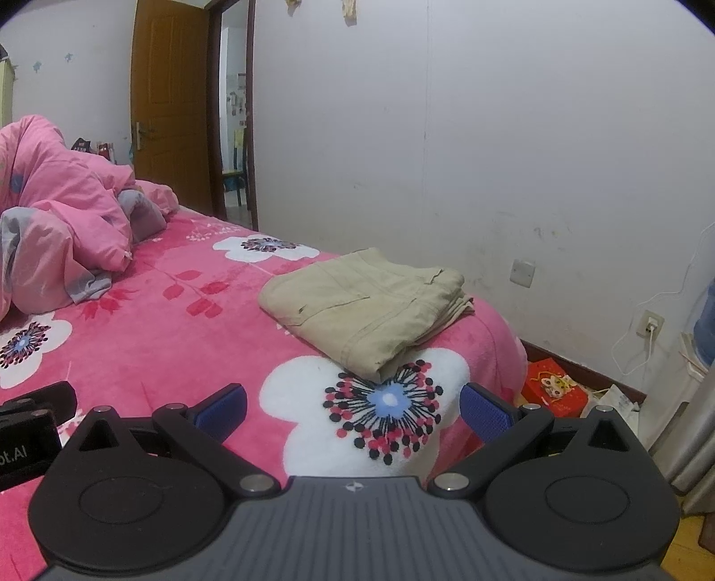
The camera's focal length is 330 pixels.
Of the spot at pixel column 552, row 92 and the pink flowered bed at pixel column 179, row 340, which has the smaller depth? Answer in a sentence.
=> Of the spot at pixel column 552, row 92 and the pink flowered bed at pixel column 179, row 340, nearest the camera position is the pink flowered bed at pixel column 179, row 340.
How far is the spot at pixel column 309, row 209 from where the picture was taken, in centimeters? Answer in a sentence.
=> From where the picture was taken, the spot at pixel column 309, row 209 is about 175 centimeters away.
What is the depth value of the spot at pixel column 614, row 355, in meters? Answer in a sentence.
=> From where the picture was taken, the spot at pixel column 614, row 355 is about 0.91 meters away.
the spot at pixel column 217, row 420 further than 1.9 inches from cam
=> Yep.
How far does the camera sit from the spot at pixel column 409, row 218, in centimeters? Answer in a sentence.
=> From the lens, the spot at pixel column 409, row 218 is about 134 centimeters away.
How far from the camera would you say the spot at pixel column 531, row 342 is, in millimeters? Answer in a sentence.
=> The range from the camera to the spot at pixel column 531, row 342 is 1142 millimeters.
